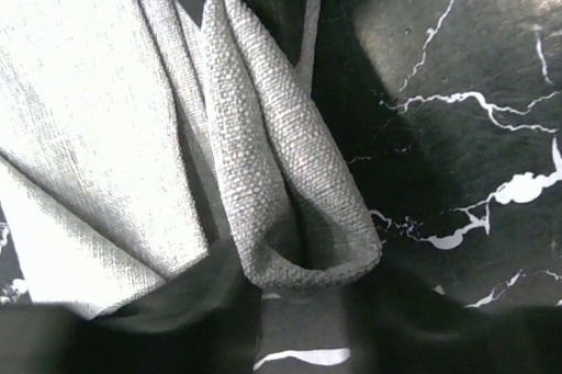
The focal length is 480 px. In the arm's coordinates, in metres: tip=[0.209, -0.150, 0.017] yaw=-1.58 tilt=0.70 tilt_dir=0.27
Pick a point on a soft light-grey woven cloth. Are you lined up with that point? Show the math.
Soft light-grey woven cloth: pixel (157, 150)
Spot straight below the gripper: (303, 220)
Error right in the picture ≈ -0.050 m
Error up in the picture ≈ 0.021 m
Picture right, in the arm's axes = (cos(yaw), sin(yaw)) = (cos(-1.58), sin(-1.58)) = (-0.009, -1.000)
Picture up, in the arm's axes = (-sin(yaw), cos(yaw)) = (1.000, -0.009)
Move = error right × picture right + error up × picture up = -0.050 × (-0.009, -1.000) + 0.021 × (1.000, -0.009) = (0.021, 0.050) m
Target = tip + move = (0.209, -0.150) + (0.021, 0.050) = (0.230, -0.100) m
Distance to move = √(0.021² + 0.050²) = 0.054 m
Lined up (within 0.02 m)? 0.054 ≥ 0.02, so no
